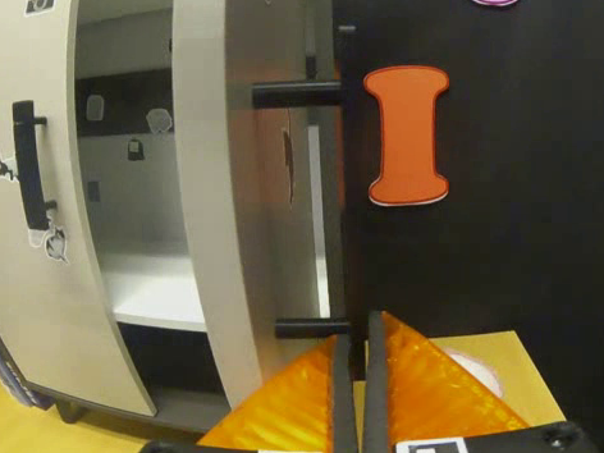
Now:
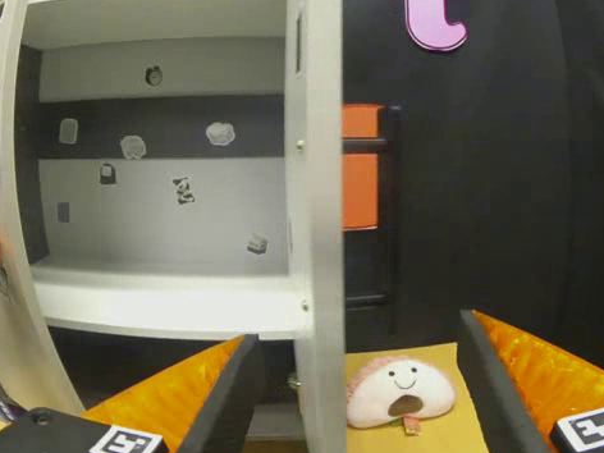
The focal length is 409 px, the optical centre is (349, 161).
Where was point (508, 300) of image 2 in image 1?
[575, 284]
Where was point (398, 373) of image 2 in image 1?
hidden
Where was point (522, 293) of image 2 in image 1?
[590, 278]
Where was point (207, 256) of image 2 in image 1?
hidden
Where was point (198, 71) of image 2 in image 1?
hidden
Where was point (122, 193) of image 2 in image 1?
[151, 169]
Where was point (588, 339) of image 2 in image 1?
out of view
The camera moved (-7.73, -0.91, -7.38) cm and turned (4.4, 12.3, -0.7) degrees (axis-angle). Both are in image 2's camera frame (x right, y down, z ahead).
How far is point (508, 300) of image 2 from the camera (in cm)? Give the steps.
Same point in image 1: (575, 284)
Lens distortion: too large to triangulate
Estimated depth ≈ 100.7 cm
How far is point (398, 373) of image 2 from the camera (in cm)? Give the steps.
Same point in image 1: hidden, so can't triangulate
Estimated depth ≈ 64.7 cm
